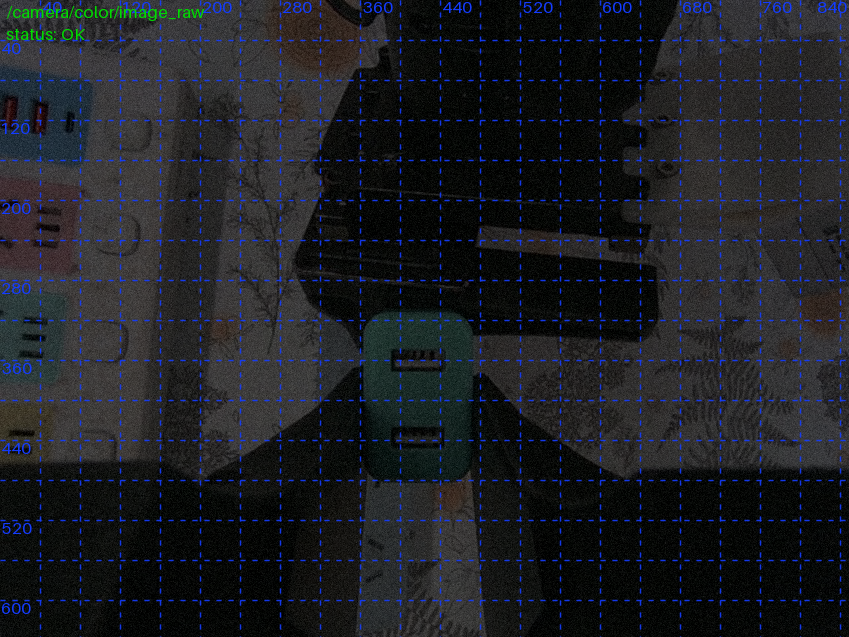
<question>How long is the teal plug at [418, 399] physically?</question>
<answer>It's 3.9 centimeters long.</answer>
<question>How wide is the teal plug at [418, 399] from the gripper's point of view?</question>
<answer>2.5 centimeters or so.</answer>
